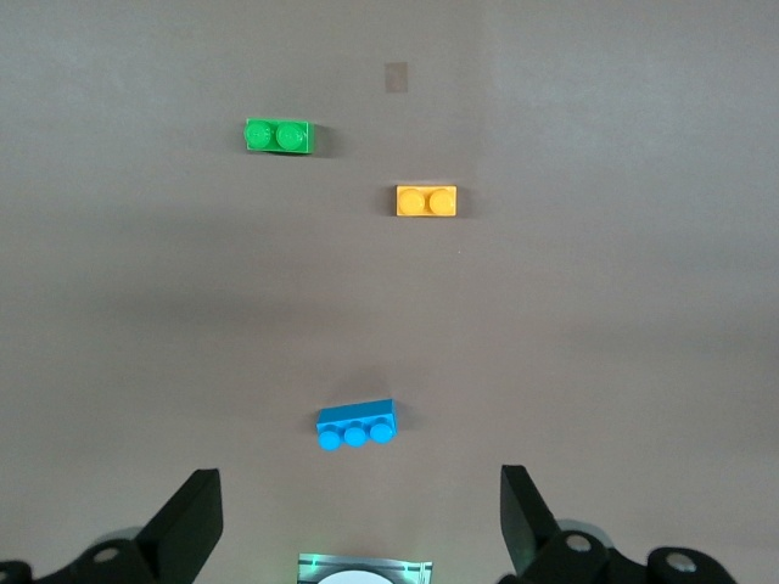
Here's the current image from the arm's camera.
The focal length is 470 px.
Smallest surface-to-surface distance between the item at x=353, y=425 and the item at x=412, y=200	23.7 cm
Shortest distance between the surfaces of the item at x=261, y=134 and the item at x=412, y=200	9.4 cm
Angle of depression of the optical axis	74 deg
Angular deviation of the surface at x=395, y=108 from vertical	90 deg
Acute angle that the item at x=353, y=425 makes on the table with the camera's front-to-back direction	78 deg
